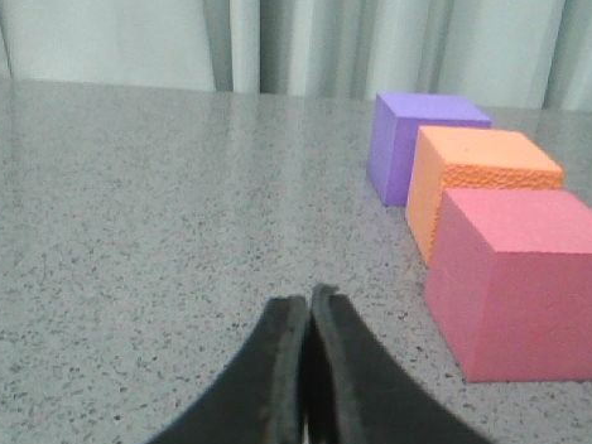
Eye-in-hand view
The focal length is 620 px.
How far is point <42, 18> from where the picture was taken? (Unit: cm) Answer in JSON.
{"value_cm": 60}

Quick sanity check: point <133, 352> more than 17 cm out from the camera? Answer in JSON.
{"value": true}

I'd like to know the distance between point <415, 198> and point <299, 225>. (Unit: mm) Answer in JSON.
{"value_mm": 70}

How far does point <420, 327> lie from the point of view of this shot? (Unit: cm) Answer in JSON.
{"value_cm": 28}

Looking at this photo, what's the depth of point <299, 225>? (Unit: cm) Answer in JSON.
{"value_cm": 37}

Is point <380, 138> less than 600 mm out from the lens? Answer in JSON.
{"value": true}

